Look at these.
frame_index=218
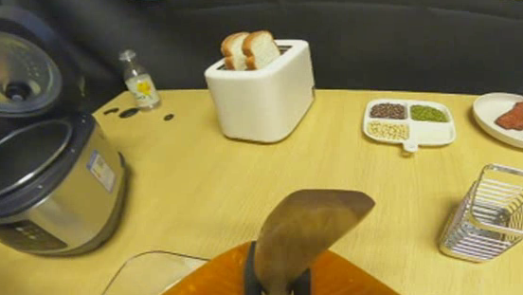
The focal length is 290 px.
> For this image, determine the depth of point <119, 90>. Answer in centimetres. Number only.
91.5
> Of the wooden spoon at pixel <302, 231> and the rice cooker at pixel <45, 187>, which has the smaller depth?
wooden spoon
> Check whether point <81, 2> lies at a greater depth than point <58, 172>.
yes
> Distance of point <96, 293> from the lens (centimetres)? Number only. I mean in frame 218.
25.8
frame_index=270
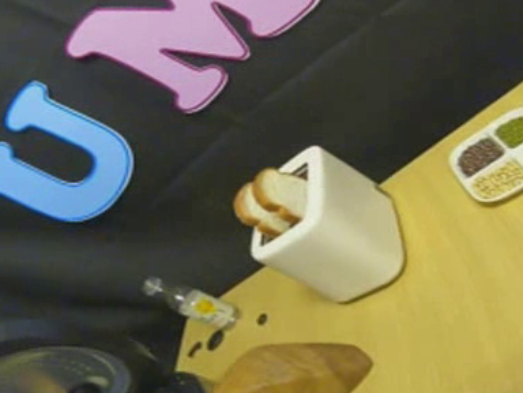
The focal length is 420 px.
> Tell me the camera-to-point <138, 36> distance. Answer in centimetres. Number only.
57.1
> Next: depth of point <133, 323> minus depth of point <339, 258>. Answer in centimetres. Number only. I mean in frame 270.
50.9
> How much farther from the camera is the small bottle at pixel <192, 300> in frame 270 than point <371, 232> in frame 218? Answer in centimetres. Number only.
42.3
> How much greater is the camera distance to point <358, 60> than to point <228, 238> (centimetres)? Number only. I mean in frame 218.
29.8
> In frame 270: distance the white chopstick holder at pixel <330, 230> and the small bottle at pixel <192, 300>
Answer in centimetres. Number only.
37.2
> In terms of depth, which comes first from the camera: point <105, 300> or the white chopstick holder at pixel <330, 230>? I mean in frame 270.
white chopstick holder at pixel <330, 230>
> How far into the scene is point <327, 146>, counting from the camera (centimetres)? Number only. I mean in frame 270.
70.4
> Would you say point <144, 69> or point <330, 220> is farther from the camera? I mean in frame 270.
point <144, 69>
